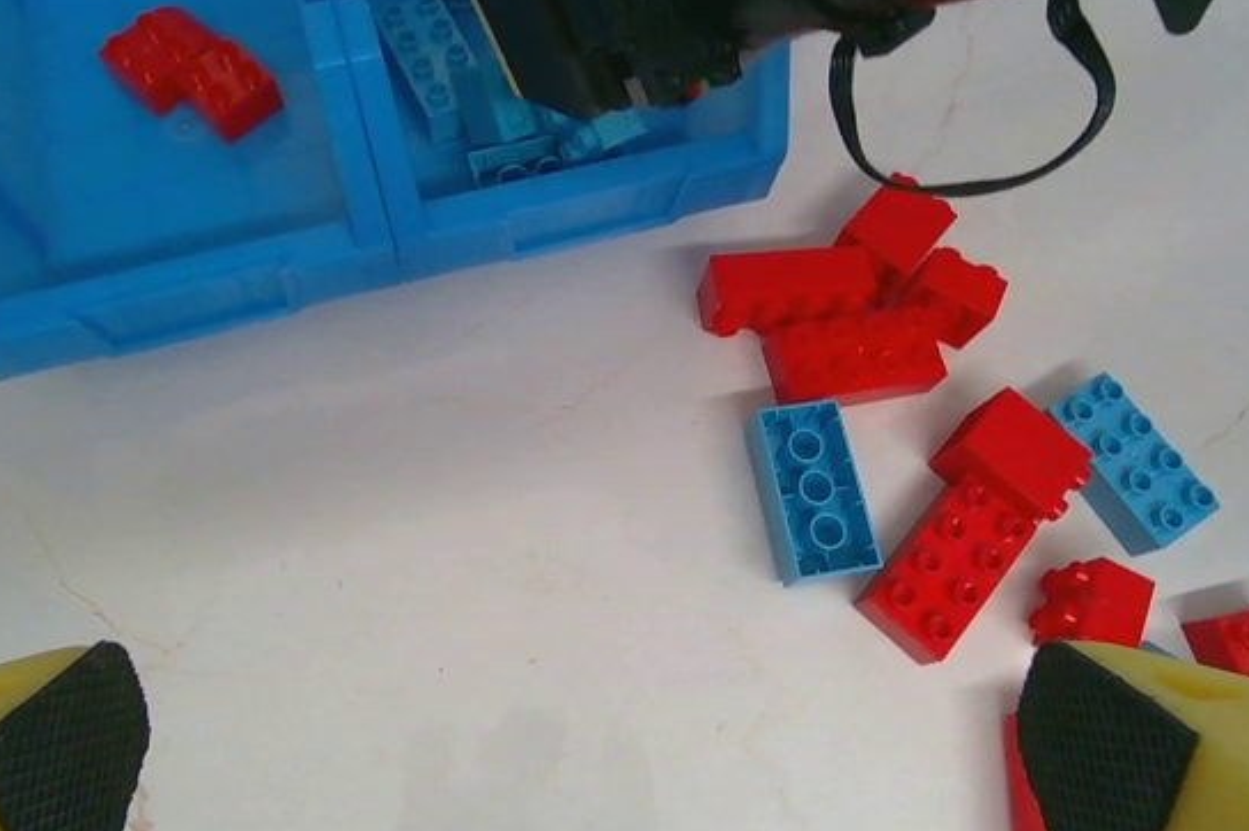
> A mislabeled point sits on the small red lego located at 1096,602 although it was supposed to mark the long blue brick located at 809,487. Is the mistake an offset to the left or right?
right
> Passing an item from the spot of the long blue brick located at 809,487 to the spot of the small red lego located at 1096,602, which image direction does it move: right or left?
right
